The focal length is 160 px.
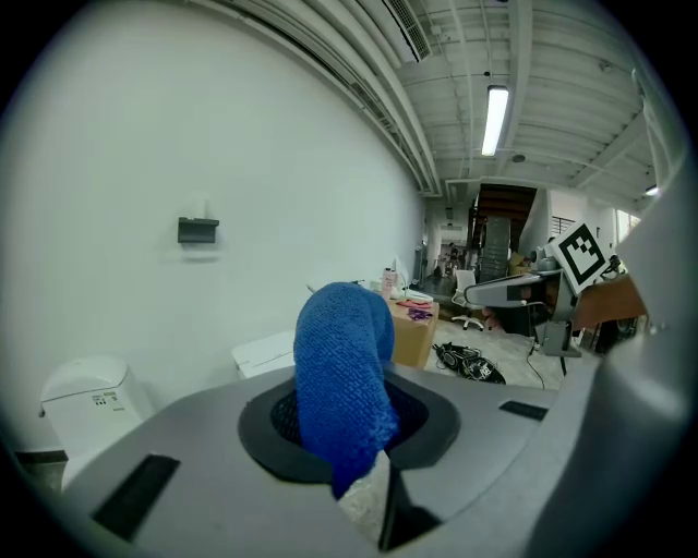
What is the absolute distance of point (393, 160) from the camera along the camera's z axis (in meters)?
1.867

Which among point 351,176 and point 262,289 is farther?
point 351,176

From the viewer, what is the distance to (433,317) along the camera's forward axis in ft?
2.929

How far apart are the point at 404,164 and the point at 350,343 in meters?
2.929

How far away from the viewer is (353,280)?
5.004 ft

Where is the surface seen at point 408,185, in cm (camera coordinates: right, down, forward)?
(101.0, -155.9, 241.1)

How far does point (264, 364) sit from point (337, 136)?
1.567m

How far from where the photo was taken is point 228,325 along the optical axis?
69.4 centimetres

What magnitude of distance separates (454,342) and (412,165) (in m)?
2.579

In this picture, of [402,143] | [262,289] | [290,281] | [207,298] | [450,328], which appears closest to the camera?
[207,298]

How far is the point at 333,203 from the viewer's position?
1157 mm

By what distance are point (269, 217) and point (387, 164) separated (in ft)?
5.650

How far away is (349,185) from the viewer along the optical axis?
1.271m

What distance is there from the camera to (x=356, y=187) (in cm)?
134.5

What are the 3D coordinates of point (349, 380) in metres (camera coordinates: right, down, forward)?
(0.001, 0.042, 0.062)

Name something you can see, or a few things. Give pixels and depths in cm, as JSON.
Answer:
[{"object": "blue knitted cloth", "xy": [343, 366], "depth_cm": 6.5}]

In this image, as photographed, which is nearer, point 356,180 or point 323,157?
point 323,157

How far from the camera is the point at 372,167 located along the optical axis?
4.923ft
